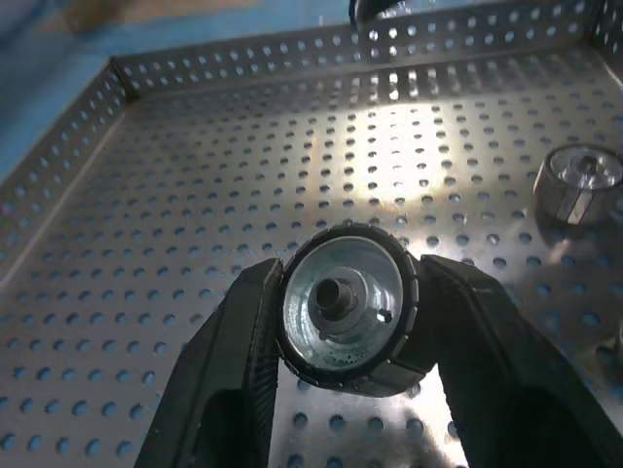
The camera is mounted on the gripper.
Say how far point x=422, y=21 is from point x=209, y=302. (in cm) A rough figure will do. 26 centimetres.
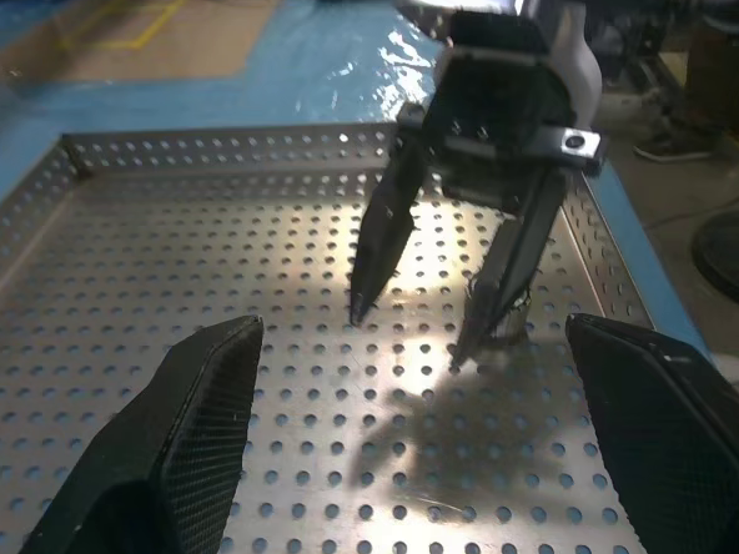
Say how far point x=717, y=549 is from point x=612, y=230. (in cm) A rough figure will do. 27 centimetres.
